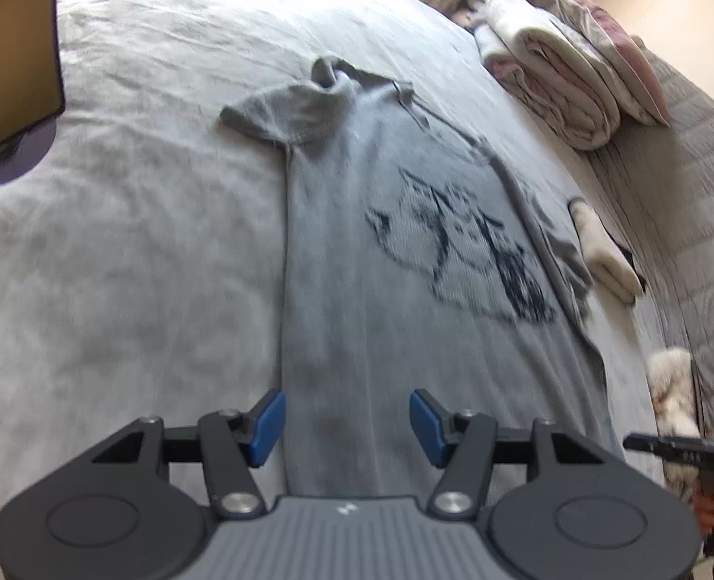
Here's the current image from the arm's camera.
### Let me know the depth of the spot at pixel (95, 142).
0.187 metres

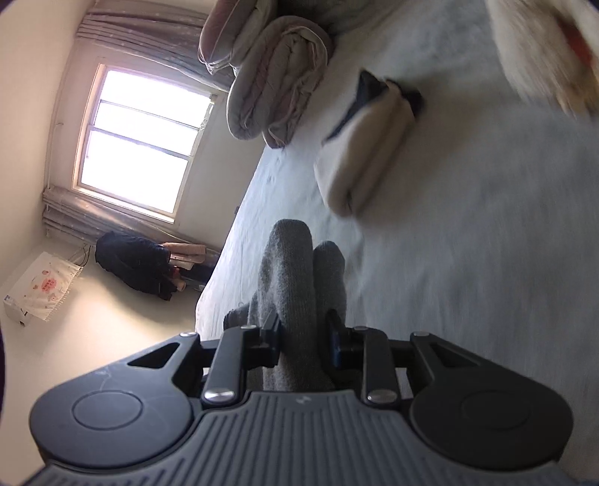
### Let me know the depth of the spot at pixel (125, 215).
2.417 metres

